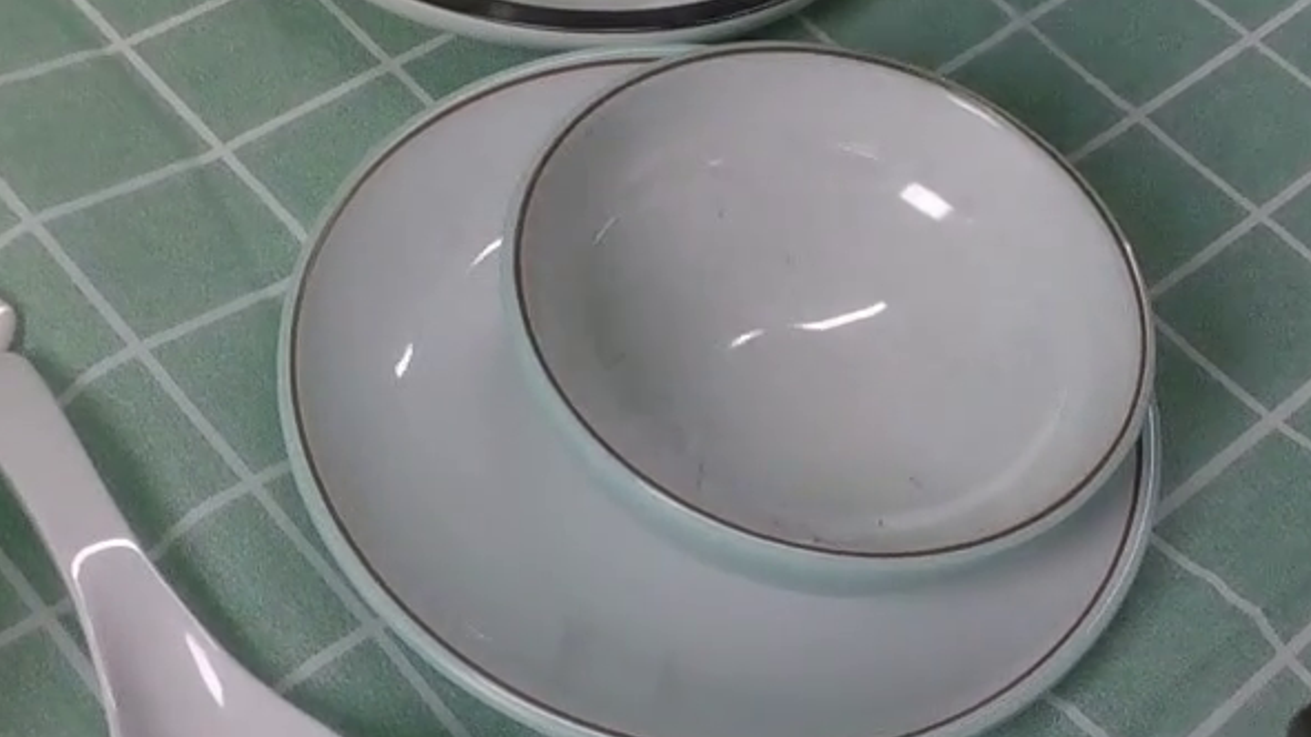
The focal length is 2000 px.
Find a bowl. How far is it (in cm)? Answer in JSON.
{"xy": [832, 314], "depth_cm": 44.2}
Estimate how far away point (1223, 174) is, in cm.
49.9
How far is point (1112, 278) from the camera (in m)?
0.411
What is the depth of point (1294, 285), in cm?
48.1
